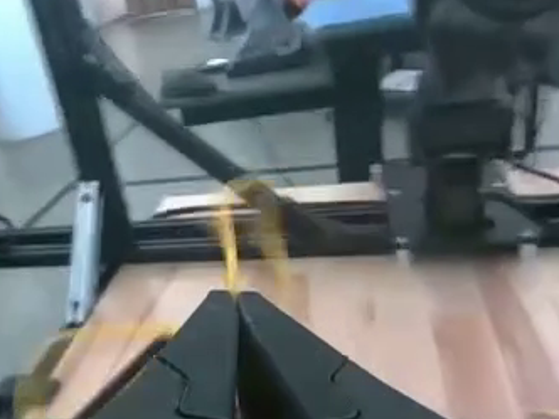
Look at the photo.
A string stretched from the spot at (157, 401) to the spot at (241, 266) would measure 525 mm.
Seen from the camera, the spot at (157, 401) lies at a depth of 61 mm.
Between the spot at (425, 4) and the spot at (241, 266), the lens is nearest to the spot at (425, 4).
